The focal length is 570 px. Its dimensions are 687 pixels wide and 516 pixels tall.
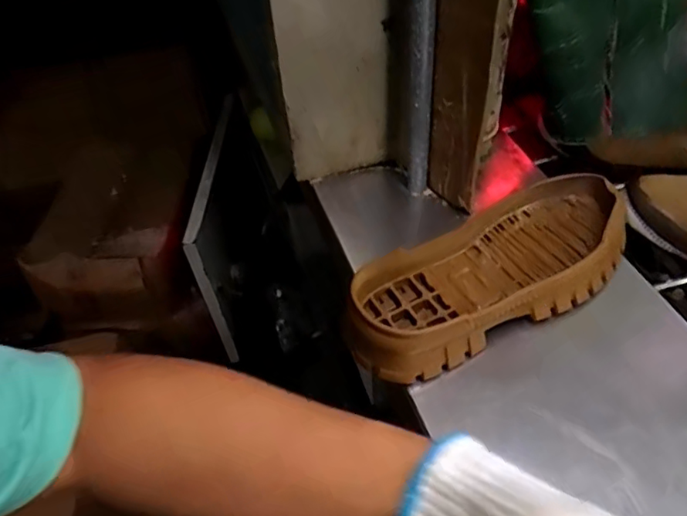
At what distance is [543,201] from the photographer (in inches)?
22.02

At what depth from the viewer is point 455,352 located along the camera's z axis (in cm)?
43.6

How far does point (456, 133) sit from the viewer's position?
527mm

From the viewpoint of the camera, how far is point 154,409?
30.2cm

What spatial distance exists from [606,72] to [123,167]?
3.910 ft

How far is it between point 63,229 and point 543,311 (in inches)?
36.37

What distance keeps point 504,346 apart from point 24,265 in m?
0.859

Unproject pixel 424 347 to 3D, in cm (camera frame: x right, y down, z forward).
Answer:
(5.9, 6.5, 41.5)

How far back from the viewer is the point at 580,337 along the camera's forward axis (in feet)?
1.527

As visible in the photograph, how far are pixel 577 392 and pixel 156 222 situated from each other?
2.612 feet

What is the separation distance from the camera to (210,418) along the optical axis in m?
0.301

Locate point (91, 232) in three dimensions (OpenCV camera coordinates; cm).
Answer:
(-46.5, -4.8, 105.4)

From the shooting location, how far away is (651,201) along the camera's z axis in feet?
1.823

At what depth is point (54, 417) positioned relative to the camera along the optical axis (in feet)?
0.939

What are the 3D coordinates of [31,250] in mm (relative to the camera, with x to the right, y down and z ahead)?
(-561, -13, 1026)

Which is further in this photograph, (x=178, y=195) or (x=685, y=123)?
(x=178, y=195)

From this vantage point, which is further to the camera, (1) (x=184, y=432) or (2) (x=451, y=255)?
(2) (x=451, y=255)

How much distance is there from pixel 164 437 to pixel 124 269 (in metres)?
0.742

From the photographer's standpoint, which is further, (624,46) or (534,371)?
(624,46)

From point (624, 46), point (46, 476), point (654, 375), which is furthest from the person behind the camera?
point (624, 46)

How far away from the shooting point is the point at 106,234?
1.038 m

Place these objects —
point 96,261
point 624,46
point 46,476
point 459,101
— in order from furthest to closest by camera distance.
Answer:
point 96,261
point 624,46
point 459,101
point 46,476

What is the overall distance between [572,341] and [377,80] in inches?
11.83
